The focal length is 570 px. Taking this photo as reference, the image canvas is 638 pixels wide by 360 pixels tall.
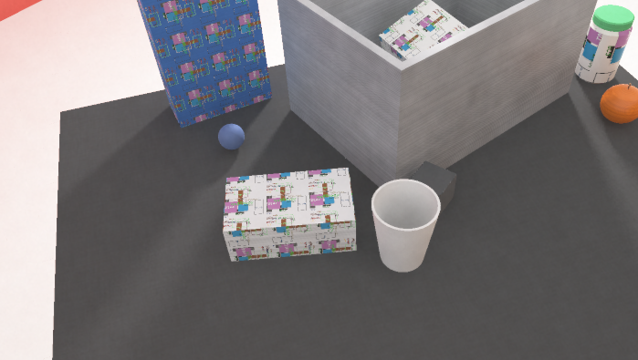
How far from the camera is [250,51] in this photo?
89.3cm

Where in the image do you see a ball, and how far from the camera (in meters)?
(231, 137), 0.860 meters

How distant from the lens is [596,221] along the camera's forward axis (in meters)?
0.750

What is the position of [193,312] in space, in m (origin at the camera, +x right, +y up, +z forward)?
(-0.151, -0.160, 0.693)

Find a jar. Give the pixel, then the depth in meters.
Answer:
[604,44], 0.889 meters

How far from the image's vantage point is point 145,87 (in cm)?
253.4

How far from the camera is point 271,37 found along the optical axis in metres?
2.750

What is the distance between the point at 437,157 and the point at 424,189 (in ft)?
0.432

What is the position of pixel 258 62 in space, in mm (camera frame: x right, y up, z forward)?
(-96, 188, 913)

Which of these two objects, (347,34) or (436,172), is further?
(436,172)

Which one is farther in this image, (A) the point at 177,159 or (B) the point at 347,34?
(A) the point at 177,159

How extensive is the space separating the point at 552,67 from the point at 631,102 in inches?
4.90

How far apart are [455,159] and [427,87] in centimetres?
18.4

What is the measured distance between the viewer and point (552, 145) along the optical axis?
85.3cm

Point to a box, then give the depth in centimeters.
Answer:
[204,36], 84.3 centimeters

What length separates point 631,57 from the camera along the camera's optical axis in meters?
2.478

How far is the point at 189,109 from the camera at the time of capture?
914 millimetres

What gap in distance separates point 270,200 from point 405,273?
0.193 metres

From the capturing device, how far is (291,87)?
902 mm
